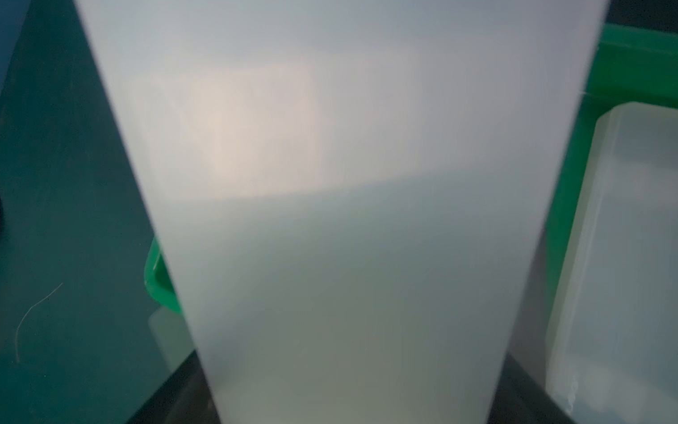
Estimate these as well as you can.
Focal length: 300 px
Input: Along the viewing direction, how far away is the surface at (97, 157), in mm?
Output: 320 mm, roughly.
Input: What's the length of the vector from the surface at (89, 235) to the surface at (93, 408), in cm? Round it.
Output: Around 16 cm, point to point.
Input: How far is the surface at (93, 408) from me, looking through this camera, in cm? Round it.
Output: 32 cm or so.
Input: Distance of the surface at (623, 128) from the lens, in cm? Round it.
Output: Roughly 18 cm from the viewpoint.
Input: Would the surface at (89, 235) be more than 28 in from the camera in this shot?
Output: Nope
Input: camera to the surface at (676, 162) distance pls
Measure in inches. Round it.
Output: Somewhere near 7 in.
